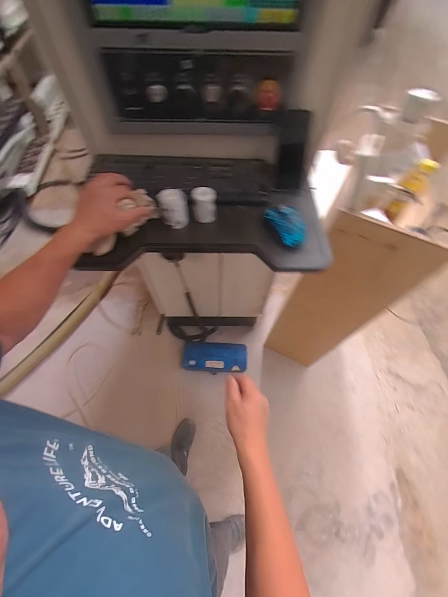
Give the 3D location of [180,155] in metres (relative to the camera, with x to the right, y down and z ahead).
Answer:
(-0.111, -0.364, 0.661)

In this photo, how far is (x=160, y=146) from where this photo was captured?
633 mm

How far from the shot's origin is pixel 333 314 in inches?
38.94

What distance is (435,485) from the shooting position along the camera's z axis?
4.129ft

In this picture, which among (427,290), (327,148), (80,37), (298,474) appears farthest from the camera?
(427,290)

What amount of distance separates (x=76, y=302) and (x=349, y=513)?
1868 millimetres

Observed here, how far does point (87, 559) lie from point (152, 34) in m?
0.688

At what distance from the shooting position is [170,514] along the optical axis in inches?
11.85

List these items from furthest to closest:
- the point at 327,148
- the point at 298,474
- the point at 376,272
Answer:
the point at 298,474 > the point at 327,148 > the point at 376,272

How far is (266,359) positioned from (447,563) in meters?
1.137

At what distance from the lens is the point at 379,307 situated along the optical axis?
815mm

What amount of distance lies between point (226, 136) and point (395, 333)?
5.433 feet

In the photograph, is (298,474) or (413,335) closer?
(298,474)

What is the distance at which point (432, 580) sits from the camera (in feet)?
3.592

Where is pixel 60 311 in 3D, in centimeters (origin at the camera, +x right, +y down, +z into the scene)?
(-101.5, 7.8, 161.3)

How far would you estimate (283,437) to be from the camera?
1395 millimetres

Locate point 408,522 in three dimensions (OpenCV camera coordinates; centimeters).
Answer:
(85.6, 104.0, 120.8)

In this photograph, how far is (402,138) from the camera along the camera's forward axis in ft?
2.280

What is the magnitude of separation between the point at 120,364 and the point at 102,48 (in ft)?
4.551

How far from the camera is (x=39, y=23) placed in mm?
498

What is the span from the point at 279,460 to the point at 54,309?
1556 millimetres

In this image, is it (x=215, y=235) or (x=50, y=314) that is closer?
(x=215, y=235)

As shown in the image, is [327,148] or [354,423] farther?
[354,423]
